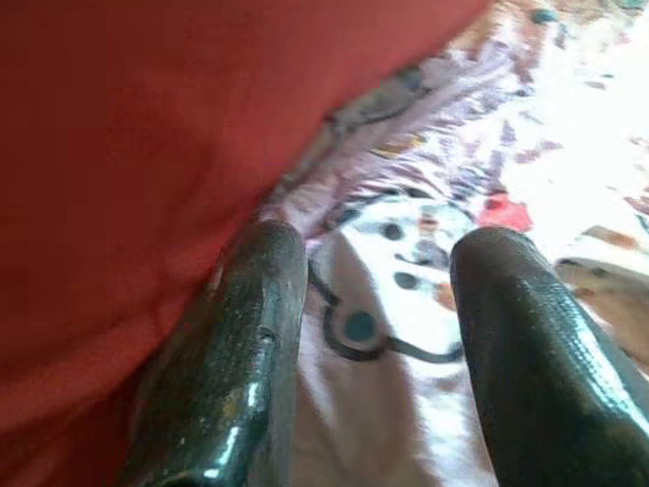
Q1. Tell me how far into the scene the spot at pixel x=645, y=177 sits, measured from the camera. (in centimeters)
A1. Somewhere near 54.1 centimeters.

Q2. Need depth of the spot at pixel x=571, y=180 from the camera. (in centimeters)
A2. 53.3 centimeters, roughly.

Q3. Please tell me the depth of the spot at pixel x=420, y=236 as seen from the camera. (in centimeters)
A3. Roughly 44.4 centimeters from the viewpoint.

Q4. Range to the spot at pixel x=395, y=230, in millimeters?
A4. Estimated at 446 millimeters.

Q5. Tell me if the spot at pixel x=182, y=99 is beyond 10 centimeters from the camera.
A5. yes

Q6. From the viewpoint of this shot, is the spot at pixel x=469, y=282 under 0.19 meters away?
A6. yes

